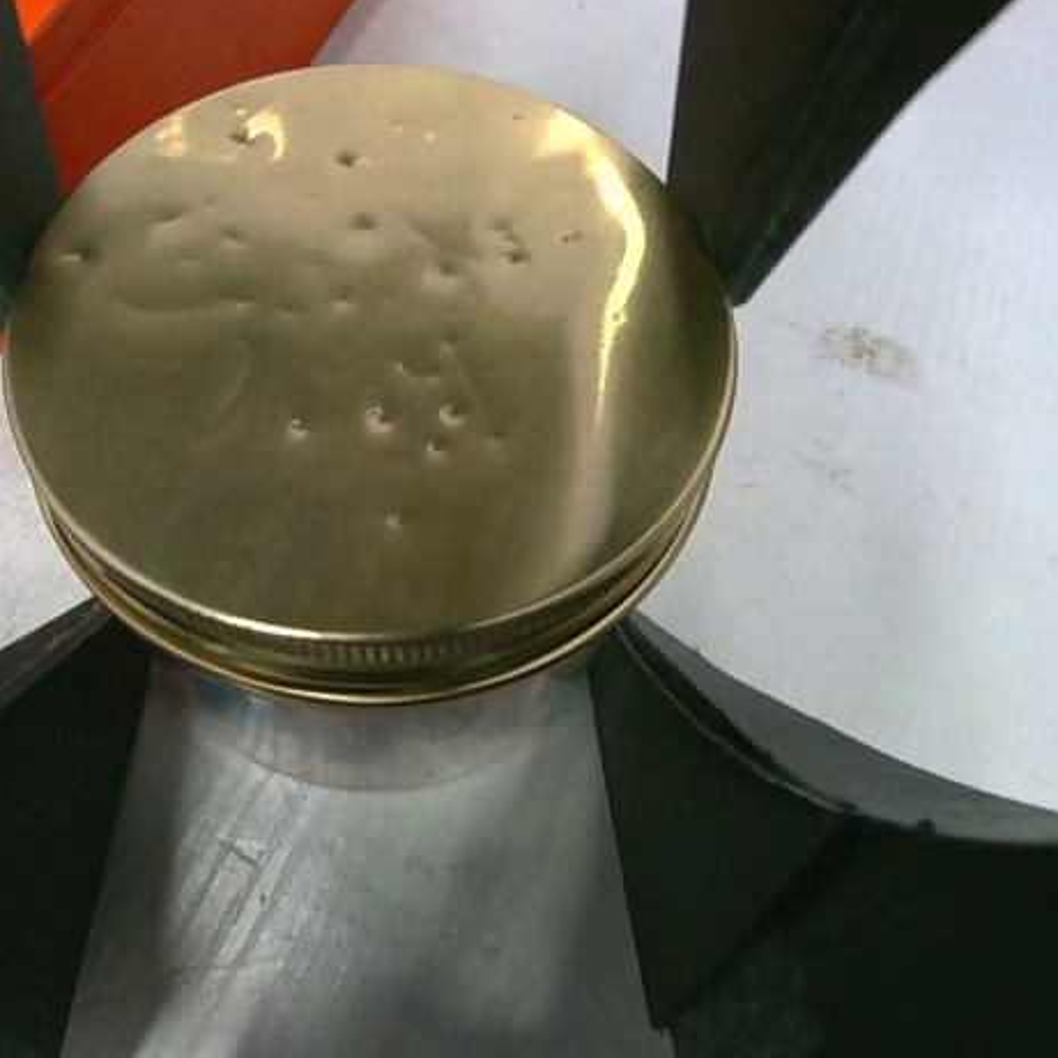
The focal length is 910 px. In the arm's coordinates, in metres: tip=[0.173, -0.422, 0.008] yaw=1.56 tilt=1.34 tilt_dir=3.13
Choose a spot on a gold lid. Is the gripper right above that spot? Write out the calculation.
Gold lid: at (369, 355)
Going straight down, the gripper lands at: (367, 620)
Gap right in the picture ~ 0.001 m
Gap up in the picture ~ 0.006 m
Picture right, in the arm's axes = (cos(yaw), sin(yaw)) = (cos(1.56), sin(1.56)) = (0.011, 1.000)
Picture up, in the arm's axes = (-sin(yaw), cos(yaw)) = (-1.000, 0.011)
Move = gap right * picture right + gap up * picture up = 0.001 * (0.011, 1.000) + 0.006 * (-1.000, 0.011) = (-0.006, 0.001) m
Goal = tip + move = (0.173, -0.422) + (-0.006, 0.001) = (0.167, -0.421) m
Distance to move = sqrt((-0.006)**2 + 0.001**2) = 0.006 m
Lined up (within 0.02 m)? 0.006 < 0.02, so yes
